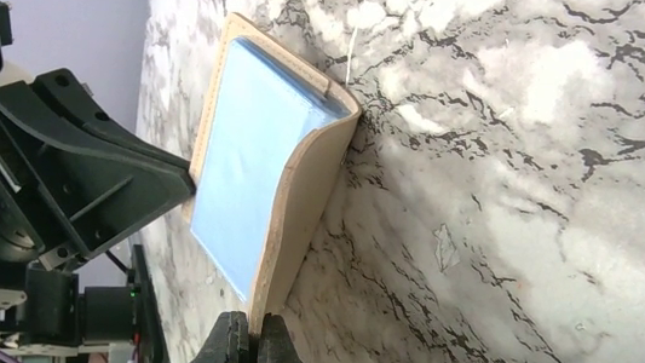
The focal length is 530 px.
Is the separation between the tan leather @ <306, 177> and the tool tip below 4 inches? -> yes
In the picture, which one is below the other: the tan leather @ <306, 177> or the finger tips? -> the finger tips
